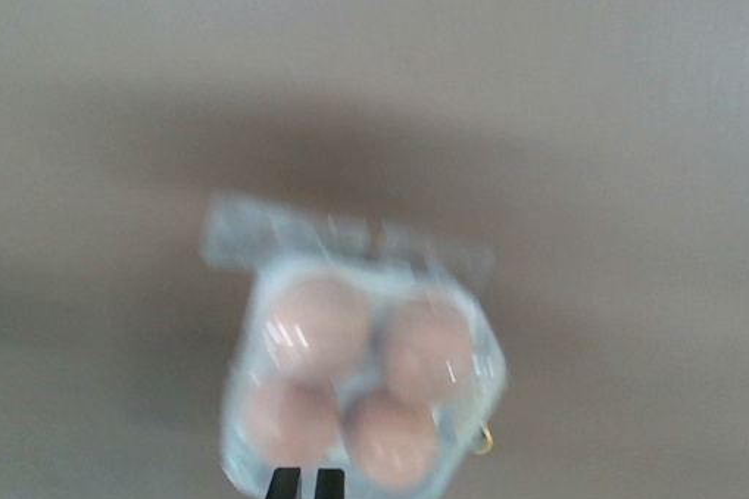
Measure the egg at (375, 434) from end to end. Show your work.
Actual size ≈ 4.3 cm
Opposite edges: (344, 422), (433, 459)
Apparent size = √((433 − 344)² + (459 − 422)²) = 96 px
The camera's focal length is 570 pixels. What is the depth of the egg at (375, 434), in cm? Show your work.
Depth = focal length × actual size / apparent size = 570 × 4.3 / 96 = 25.5 cm
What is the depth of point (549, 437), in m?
0.34
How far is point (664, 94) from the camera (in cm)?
25.2
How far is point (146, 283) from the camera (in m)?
0.25
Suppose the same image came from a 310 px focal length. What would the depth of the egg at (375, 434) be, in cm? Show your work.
Depth = focal length × actual size / apparent size = 310 × 4.3 / 96 = 13.9 cm
